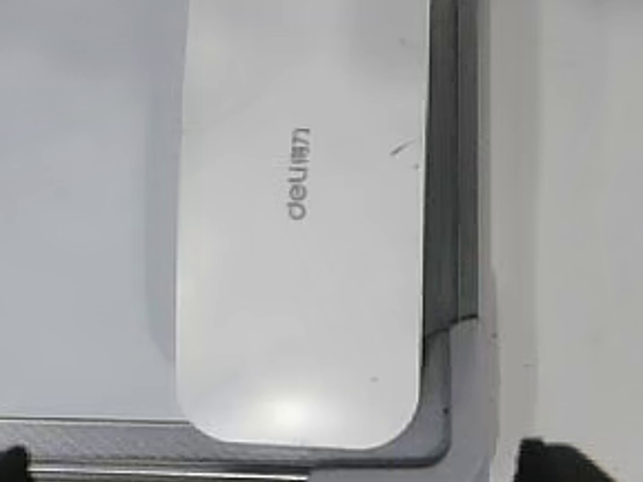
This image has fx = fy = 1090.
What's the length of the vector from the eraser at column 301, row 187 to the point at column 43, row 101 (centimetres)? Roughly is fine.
roughly 9 centimetres

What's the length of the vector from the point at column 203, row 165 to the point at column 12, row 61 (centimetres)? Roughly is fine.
roughly 8 centimetres

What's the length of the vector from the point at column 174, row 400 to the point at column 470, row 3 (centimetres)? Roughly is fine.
roughly 13 centimetres

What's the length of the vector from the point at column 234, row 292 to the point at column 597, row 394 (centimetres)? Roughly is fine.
roughly 10 centimetres

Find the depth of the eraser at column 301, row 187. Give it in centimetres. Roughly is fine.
roughly 26 centimetres

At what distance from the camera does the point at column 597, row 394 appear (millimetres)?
roughly 295 millimetres

